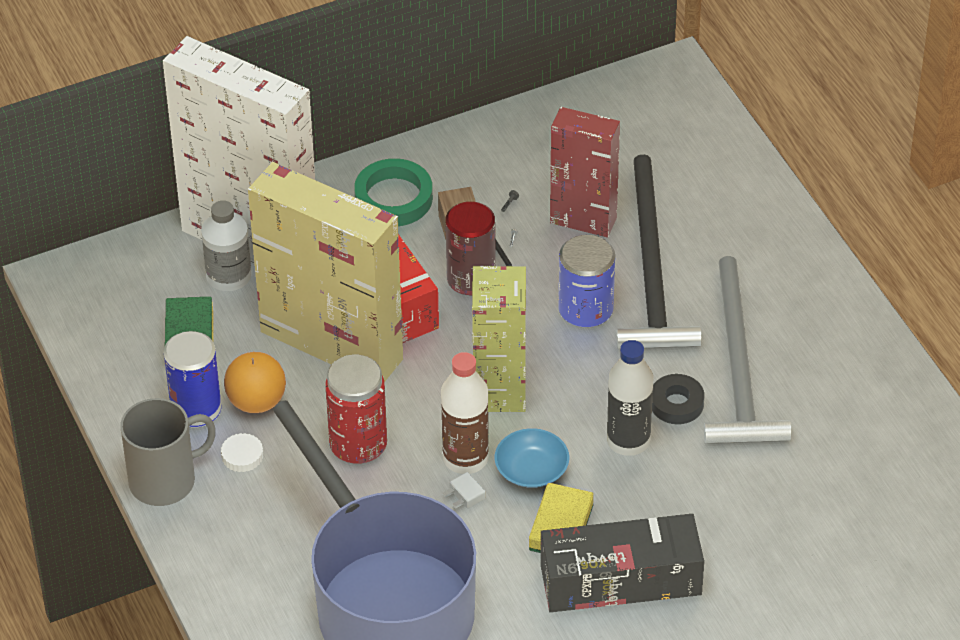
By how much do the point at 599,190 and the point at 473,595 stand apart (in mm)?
680

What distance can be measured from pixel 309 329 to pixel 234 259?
15.8 cm

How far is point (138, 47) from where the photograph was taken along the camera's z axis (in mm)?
5954

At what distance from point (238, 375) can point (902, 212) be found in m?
1.87

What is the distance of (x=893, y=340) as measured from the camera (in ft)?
13.99

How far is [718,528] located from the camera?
4.06 m

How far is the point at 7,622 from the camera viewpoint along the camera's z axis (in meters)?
5.08

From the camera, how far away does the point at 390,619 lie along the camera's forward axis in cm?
396.2

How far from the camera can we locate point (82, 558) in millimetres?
5003

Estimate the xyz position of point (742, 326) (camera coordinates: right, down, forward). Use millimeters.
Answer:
(348, 9, 4252)

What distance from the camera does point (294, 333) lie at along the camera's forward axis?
166.92 inches

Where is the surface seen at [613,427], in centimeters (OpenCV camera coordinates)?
(17.1, 13.8, 410.8)

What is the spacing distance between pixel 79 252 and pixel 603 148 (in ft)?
2.40

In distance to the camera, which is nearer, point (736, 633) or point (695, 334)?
point (736, 633)

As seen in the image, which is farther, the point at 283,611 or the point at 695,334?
the point at 695,334

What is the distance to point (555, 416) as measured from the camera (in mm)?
4181
